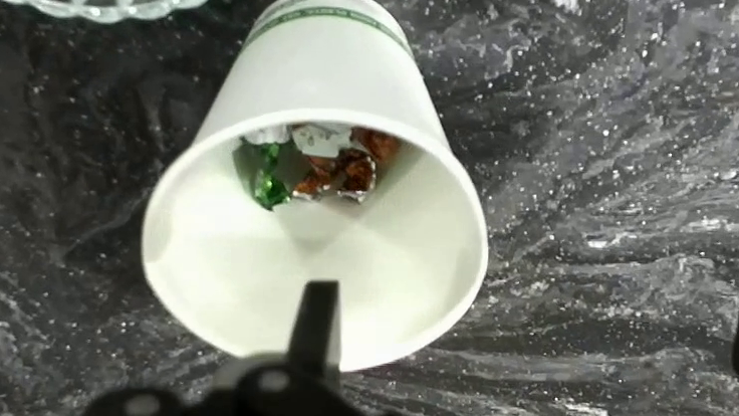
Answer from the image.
true distance point (354, 51) to the counter located at (703, 114): 16.8 cm
the counter located at (703, 114) distance from viewpoint: 29.9 cm
measured depth of the white cup located at (331, 82): 18.2 cm
depth to point (357, 318): 22.3 cm
distance from point (722, 241) to the white cup located at (331, 82): 24.2 cm
lens-to-point (188, 144) distance: 30.0 cm
camera range to point (354, 51): 20.8 cm
